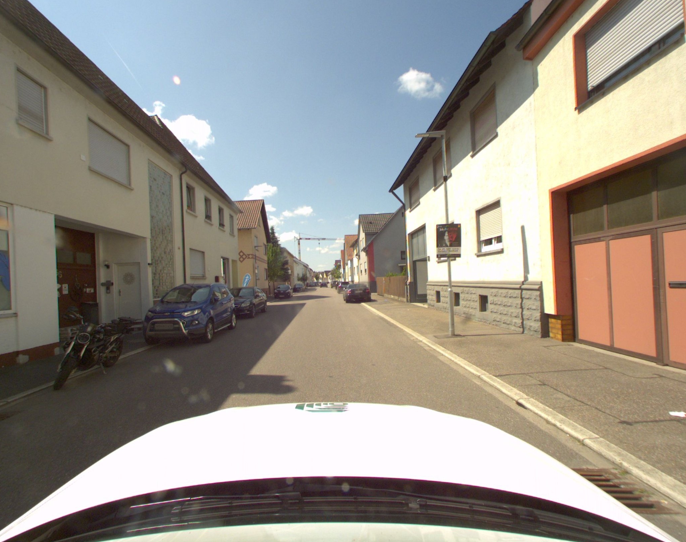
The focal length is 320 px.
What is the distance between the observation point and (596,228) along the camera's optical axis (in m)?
6.71

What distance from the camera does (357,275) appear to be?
46864 millimetres

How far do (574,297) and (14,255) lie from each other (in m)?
11.6

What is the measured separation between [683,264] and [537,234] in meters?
2.83

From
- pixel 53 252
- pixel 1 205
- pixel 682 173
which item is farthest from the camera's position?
pixel 53 252

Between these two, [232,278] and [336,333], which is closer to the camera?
[336,333]

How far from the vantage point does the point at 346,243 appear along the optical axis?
58861mm

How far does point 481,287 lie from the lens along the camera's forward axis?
33.8 feet

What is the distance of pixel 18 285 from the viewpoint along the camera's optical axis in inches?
244

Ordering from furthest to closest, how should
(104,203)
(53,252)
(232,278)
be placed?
(232,278), (104,203), (53,252)

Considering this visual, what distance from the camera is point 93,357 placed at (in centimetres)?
538

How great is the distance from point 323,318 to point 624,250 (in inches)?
379

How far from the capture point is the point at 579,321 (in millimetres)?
6937

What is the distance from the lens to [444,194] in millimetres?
8375

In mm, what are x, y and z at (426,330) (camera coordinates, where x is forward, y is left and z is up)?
(9403, -2345, -1672)

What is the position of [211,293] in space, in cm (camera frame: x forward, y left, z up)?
(941, 399, -68)

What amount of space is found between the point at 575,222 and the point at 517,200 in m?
1.56

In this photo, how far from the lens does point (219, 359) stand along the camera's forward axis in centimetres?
662

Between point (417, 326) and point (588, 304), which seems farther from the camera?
point (417, 326)

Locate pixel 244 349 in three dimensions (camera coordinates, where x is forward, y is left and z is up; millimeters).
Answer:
(7478, 2372, -1841)

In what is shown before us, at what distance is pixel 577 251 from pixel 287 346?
6433mm

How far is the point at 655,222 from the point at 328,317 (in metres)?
10.5

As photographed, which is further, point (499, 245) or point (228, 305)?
point (228, 305)
